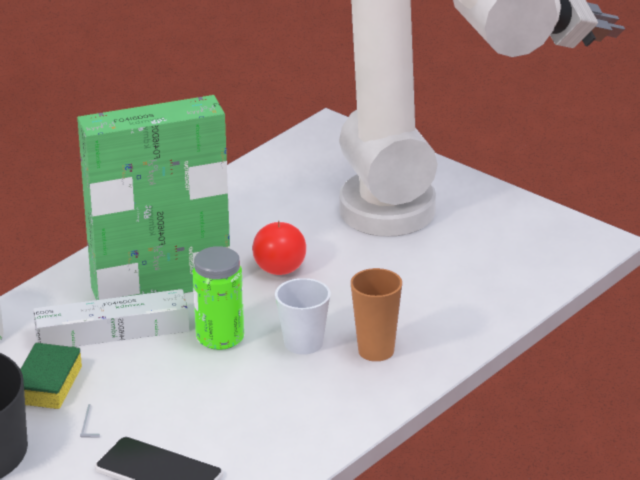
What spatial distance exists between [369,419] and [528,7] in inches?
23.25

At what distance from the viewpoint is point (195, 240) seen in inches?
118.22

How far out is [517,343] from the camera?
2.945 m

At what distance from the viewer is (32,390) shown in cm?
281.7

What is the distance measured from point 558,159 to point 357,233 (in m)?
2.049

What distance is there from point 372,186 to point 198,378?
1.340ft

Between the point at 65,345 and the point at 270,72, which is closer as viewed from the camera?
the point at 65,345

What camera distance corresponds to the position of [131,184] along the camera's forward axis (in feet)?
9.605

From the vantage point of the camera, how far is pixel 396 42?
3.020 metres

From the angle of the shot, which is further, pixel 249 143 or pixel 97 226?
pixel 249 143

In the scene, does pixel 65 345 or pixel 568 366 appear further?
pixel 568 366

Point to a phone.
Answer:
(152,463)

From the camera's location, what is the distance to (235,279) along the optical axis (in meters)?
2.878

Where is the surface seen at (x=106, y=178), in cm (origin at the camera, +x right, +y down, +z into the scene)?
(-27.6, -7.9, 291.2)

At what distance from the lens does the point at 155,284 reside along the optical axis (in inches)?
118.90

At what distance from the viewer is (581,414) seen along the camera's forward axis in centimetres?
433.5

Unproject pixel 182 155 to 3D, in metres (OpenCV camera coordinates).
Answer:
(-0.179, -0.110, 2.928)

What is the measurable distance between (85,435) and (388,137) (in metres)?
0.627
